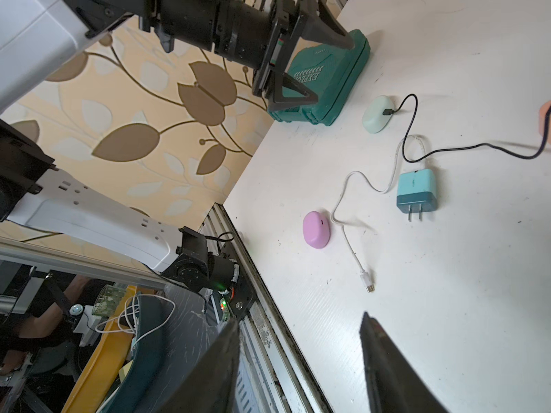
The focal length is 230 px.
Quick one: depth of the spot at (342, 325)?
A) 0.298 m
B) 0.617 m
A
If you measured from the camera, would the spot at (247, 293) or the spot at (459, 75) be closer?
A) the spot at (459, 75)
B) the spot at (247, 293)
A
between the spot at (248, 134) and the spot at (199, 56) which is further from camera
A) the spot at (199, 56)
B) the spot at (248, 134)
B
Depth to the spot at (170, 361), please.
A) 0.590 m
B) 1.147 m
A
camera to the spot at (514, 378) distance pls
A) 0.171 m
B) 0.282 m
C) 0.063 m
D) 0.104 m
A
